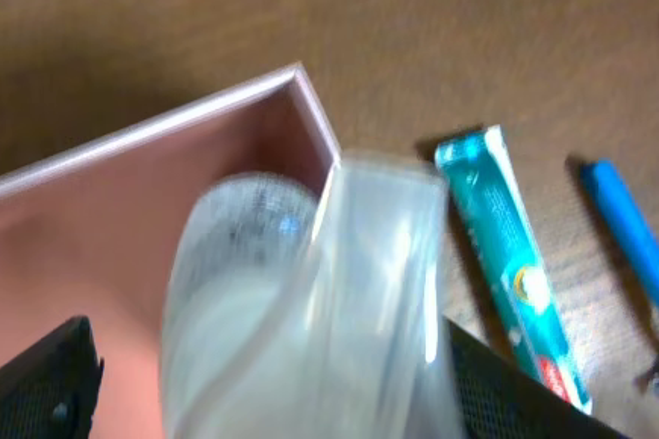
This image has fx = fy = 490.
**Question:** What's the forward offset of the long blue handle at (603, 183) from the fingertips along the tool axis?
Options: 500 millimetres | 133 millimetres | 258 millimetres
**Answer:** 133 millimetres

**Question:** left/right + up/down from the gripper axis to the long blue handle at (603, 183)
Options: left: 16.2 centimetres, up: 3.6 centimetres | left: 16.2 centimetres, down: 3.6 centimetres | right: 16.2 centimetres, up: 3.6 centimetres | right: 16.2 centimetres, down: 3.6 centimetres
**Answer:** right: 16.2 centimetres, down: 3.6 centimetres

